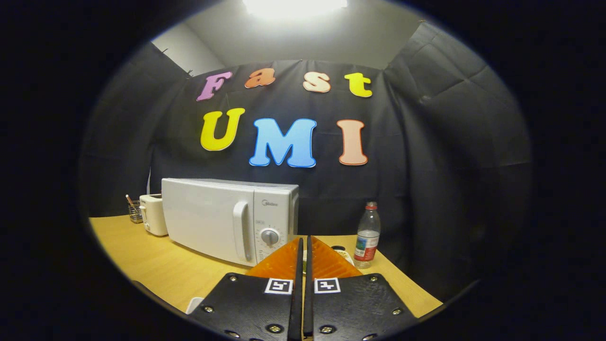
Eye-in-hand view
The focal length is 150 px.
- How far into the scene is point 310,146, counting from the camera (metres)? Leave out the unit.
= 0.749
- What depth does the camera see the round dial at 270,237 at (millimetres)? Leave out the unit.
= 284
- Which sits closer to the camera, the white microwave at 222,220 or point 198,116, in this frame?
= white microwave at 222,220
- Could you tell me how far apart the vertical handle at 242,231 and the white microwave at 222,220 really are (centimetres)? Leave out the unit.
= 5.8
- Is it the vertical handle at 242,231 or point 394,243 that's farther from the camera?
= point 394,243
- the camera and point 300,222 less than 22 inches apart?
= no
